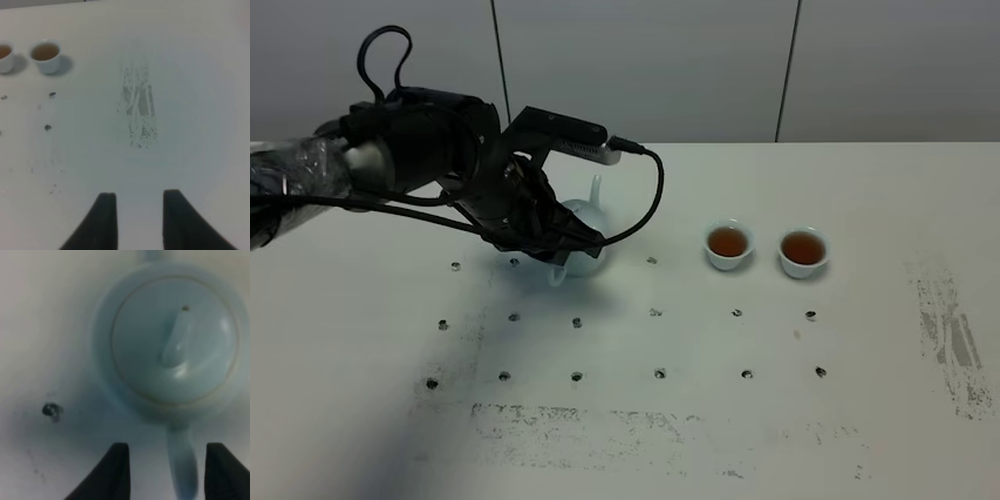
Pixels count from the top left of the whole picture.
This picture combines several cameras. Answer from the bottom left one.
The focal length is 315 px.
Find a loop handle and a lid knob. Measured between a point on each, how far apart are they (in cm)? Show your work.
Loop handle: at (183, 466), depth ~ 19.4 cm
Lid knob: at (175, 344), depth ~ 18.9 cm
Gap in the image plane ~ 7.4 cm
Depth gap = 19.4 - 18.9 = 0.5 cm
Straight-line distance = sqrt(gap in the image plane**2 + depth gap**2) = sqrt(7.4**2 + 0.5**2) = 7.4 cm
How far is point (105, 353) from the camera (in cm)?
18.7
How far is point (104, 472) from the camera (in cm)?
9.5
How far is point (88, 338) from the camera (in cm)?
18.6
